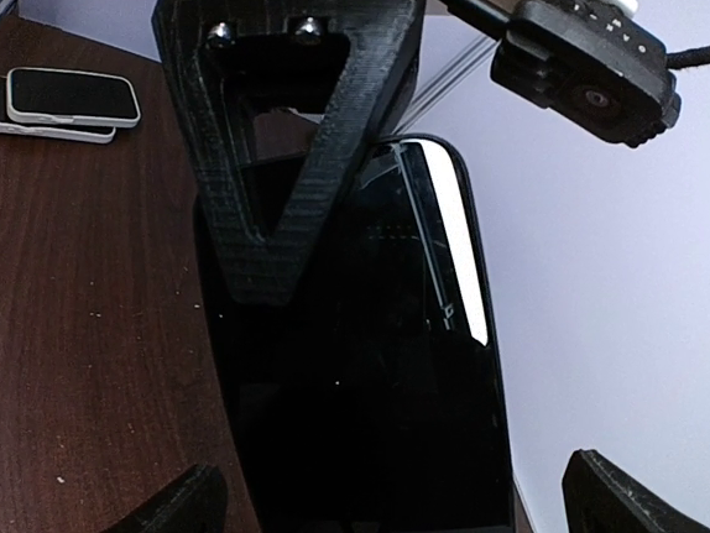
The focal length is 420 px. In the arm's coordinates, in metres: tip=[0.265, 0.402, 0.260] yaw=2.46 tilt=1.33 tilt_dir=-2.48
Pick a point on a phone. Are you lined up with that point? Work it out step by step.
Phone: at (58, 97)
Spot straight below the gripper: (377, 490)
Error right in the picture ~ -0.254 m
Error up in the picture ~ 0.303 m
Picture right, in the arm's axes = (cos(yaw), sin(yaw)) = (cos(2.46), sin(2.46)) = (-0.777, 0.630)
Picture up, in the arm's axes = (-sin(yaw), cos(yaw)) = (-0.630, -0.777)
Move = error right * picture right + error up * picture up = -0.254 * (-0.777, 0.630) + 0.303 * (-0.630, -0.777) = (0.006, -0.395) m
Goal = tip + move = (0.265, 0.402) + (0.006, -0.395) = (0.271, 0.007) m
Distance to move = sqrt(0.006**2 + (-0.395)**2) = 0.395 m
Lined up (within 0.02 m)? 0.395 >= 0.02, so no
